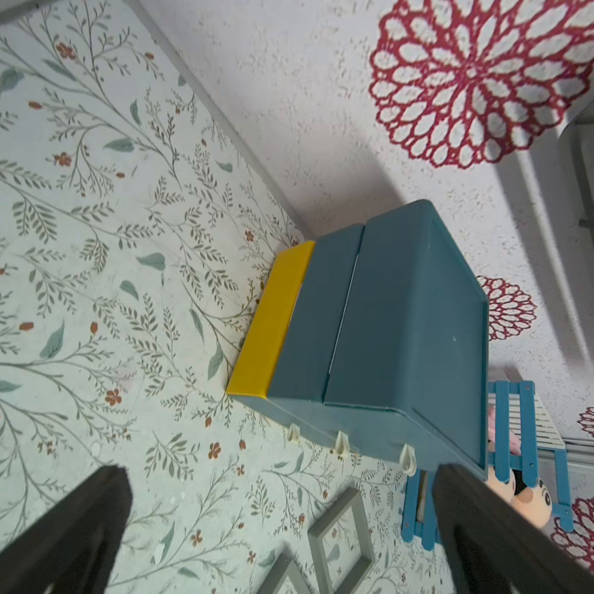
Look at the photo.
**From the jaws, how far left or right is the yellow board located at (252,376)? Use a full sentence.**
Measured left/right from the fingertips, the yellow board located at (252,376) sits 4.2 centimeters to the left.

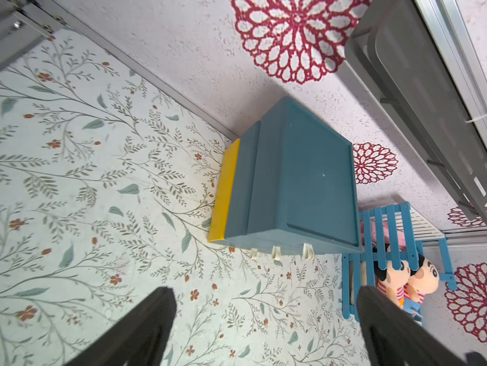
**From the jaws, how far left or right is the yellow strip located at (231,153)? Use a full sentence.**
Measured left/right from the fingertips, the yellow strip located at (231,153) sits 8.5 centimeters to the left.

